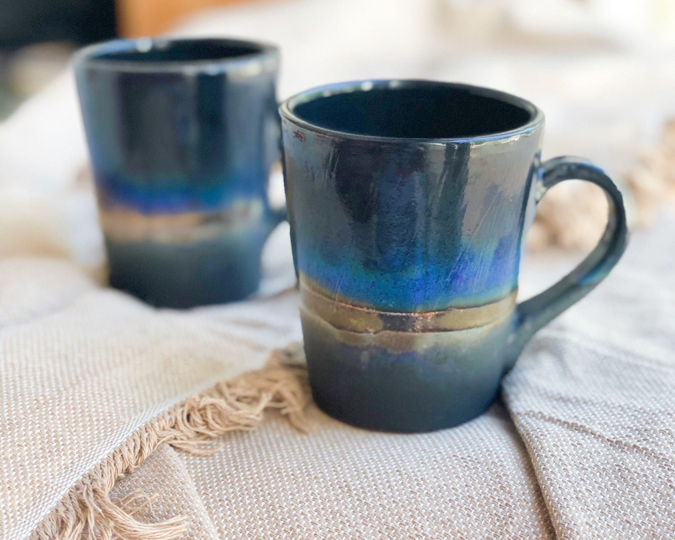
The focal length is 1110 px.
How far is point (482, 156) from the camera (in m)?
0.344
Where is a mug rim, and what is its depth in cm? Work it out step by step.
Location: (406, 83)
Endpoints: (280, 105), (542, 113)
Span in the image = √((542 − 280)² + (113 − 105)²) = 262 px
Physical span ≈ 9.1 cm
Depth = focal length × physical span ÷ span in the image = 1110 × 9.1 ÷ 262 = 38.6 cm
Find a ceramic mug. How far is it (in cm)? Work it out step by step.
Location: (420, 245)
Endpoints: (415, 429), (426, 83)
Span in the image = √((426 − 415)² + (429 − 83)²) = 346 px
Physical span ≈ 11.4 cm
Depth = focal length × physical span ÷ span in the image = 1110 × 11.4 ÷ 346 = 36.6 cm
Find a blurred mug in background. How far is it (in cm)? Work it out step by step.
Location: (181, 163)
Endpoints: (171, 39), (194, 305)
Span in the image = √((194 − 171)² + (305 − 39)²) = 267 px
Physical span ≈ 10.9 cm
Depth = focal length × physical span ÷ span in the image = 1110 × 10.9 ÷ 267 = 45.3 cm
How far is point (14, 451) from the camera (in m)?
0.355
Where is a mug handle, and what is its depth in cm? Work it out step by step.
Location: (587, 267)
Endpoints: (508, 368), (601, 170)
Span in the image = √((601 − 508)² + (368 − 170)²) = 219 px
Physical span ≈ 7.8 cm
Depth = focal length × physical span ÷ span in the image = 1110 × 7.8 ÷ 219 = 39.5 cm
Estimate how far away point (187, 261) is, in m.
0.463
